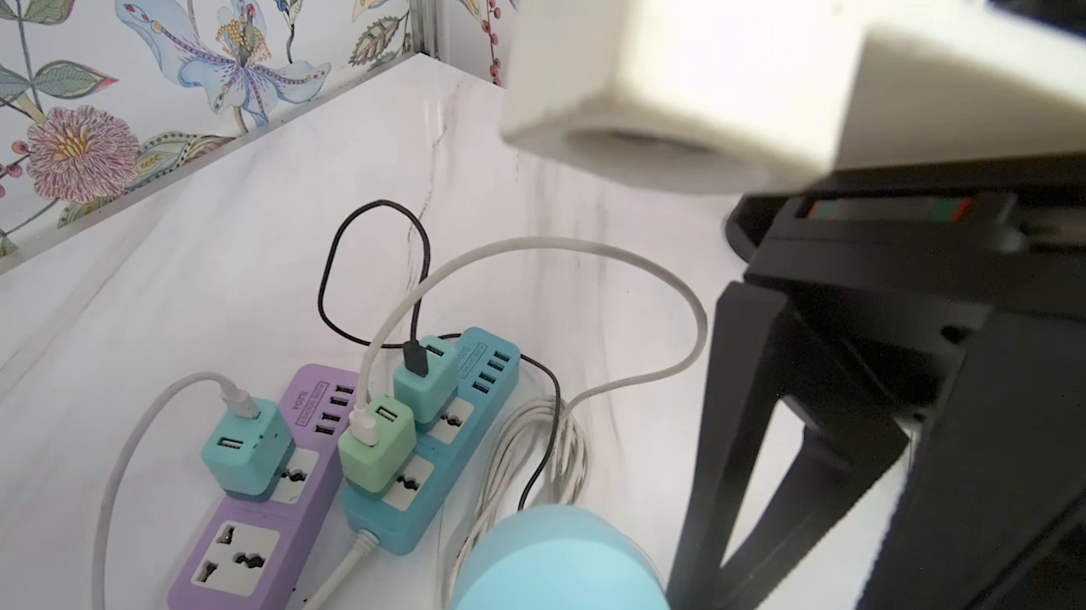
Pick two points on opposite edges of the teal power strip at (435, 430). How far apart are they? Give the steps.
Physical size: about 15.7 cm
Edge pixels: (369, 531), (497, 337)
Apparent size = sqrt((497 - 369)^2 + (531 - 337)^2) = 232 px
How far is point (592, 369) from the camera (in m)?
0.43
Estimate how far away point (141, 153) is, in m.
0.50
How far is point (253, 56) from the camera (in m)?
0.56
